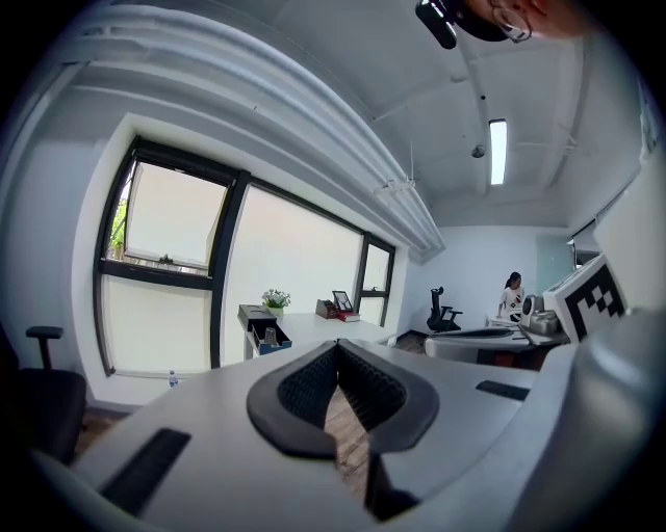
[request] Compare the box located at <258, 325> with the point at <234, 315>: which one is closer to the camera?
[reply] The box located at <258, 325> is closest.
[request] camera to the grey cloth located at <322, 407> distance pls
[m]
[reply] This photo doesn't show any grey cloth.
